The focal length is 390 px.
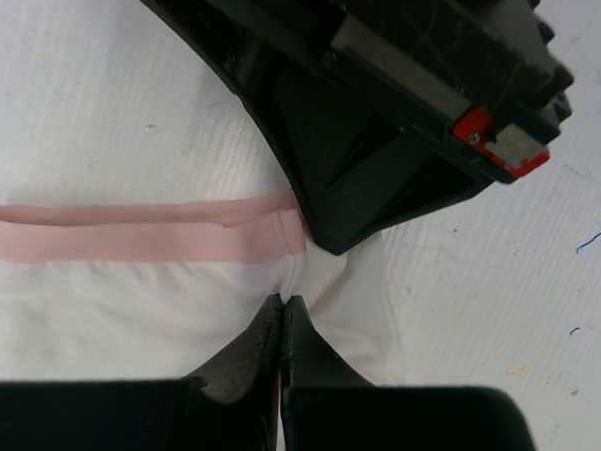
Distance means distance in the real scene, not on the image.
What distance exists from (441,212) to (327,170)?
7.0cm

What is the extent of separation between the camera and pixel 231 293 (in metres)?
0.162

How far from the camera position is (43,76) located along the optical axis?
0.152 meters

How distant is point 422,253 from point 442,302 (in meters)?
0.024

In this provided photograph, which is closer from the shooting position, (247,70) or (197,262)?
(247,70)

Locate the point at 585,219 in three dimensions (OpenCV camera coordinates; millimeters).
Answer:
(126, -3, 169)

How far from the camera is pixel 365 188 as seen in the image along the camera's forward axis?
4.76 inches

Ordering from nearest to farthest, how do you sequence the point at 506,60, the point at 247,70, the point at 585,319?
the point at 506,60
the point at 247,70
the point at 585,319

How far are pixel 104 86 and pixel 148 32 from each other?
2.7 cm

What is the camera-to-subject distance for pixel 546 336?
0.176 meters

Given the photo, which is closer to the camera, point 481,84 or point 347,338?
point 481,84

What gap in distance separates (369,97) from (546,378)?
0.571 feet

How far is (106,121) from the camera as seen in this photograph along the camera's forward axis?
154 millimetres

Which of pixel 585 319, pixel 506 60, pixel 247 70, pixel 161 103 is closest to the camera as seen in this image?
pixel 506 60

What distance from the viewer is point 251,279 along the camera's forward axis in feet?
0.527

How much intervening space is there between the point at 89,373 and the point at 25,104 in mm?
112

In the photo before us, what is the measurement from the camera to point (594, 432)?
184 mm

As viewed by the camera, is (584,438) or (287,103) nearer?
(287,103)

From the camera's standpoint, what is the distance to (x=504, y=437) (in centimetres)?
3.0

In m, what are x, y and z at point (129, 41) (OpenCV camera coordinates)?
(-0.065, -0.069, 0.151)

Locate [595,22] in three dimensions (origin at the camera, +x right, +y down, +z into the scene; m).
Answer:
(0.120, -0.082, 0.158)

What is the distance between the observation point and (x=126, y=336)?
6.45 inches

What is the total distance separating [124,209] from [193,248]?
0.105 feet
